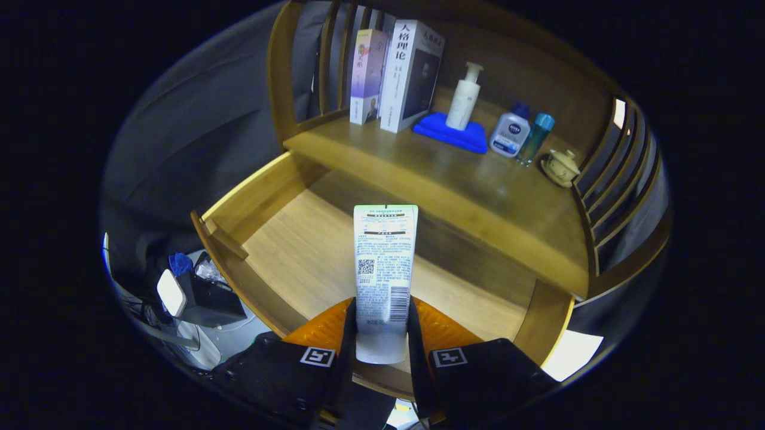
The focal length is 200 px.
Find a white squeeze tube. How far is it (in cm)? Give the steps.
Position in the image: (384, 269)
Edges: (355, 284), (410, 284)
Size in pixels = 410 - 355 = 55 px
Physical size ≈ 3.5 cm
Distance from the camera = focal length * physical size / size in pixels = 200 * 3.5 / 55 = 12.7 cm
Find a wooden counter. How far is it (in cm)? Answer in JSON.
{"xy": [442, 179], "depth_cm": 23.8}
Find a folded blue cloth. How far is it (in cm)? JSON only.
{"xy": [445, 132], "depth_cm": 29.5}
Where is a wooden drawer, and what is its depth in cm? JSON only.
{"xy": [287, 239], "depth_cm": 29.6}
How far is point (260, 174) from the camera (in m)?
0.25
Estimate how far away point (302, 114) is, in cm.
64.9
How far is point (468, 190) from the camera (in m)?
0.23
